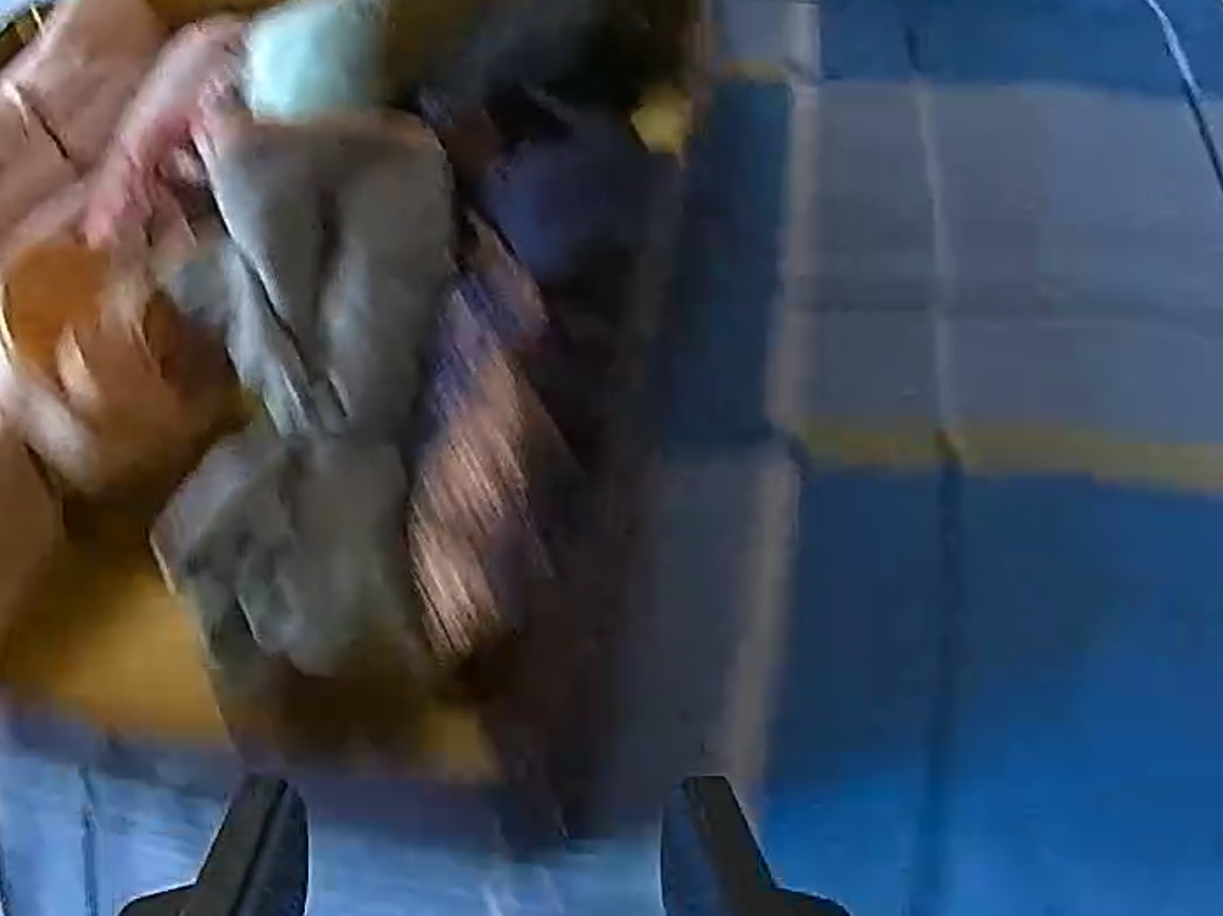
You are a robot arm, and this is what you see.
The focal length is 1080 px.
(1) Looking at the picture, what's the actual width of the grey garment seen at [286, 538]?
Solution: ~4.7 centimetres
